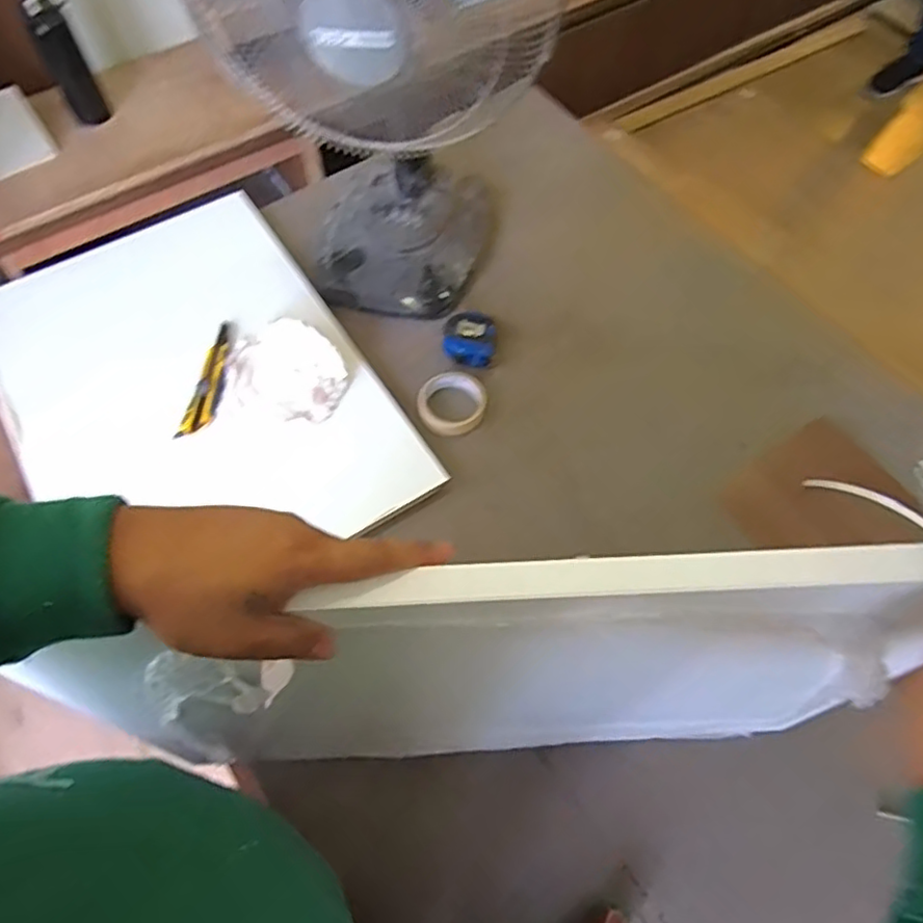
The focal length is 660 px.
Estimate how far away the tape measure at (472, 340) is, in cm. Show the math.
Edges: (468, 311), (468, 367)
Physical size parallel to the image plane ≈ 8.3 cm
Apparent size = 367 - 311 = 56 px
Distance = focal length · physical size / apparent size = 660 · 8.3 / 56 = 97.8 cm
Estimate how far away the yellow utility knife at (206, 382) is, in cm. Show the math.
Edges: (228, 321), (182, 437)
Physical size parallel to the image plane ≈ 17.0 cm
Apparent size = √((228 - 182)² + (437 - 321)²) = 125 px
Distance = focal length · physical size / apparent size = 660 · 17.0 / 125 = 89.8 cm
